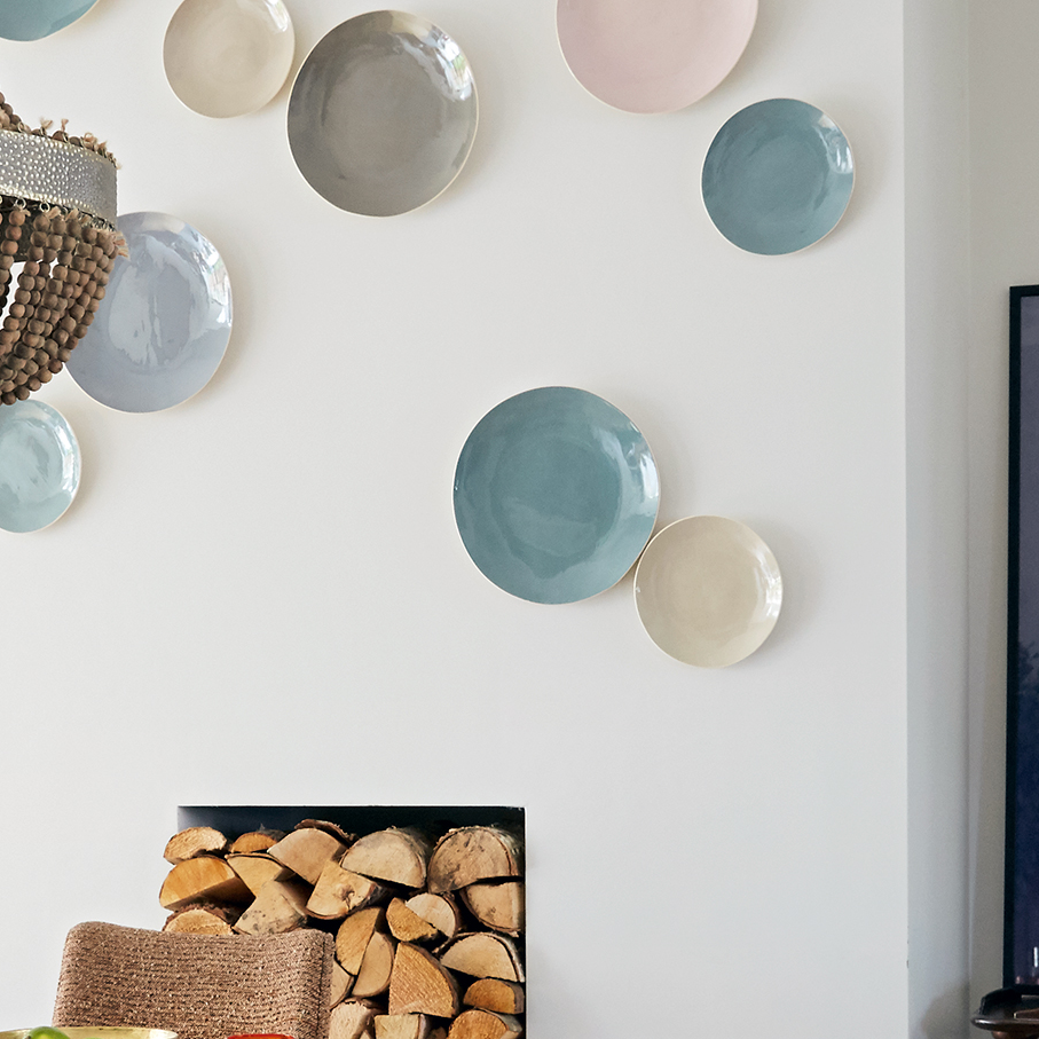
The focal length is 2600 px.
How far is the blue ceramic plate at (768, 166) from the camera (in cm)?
343.4
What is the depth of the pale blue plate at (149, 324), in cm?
379.9
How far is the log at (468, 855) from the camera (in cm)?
361.3
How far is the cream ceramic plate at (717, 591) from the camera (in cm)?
347.9
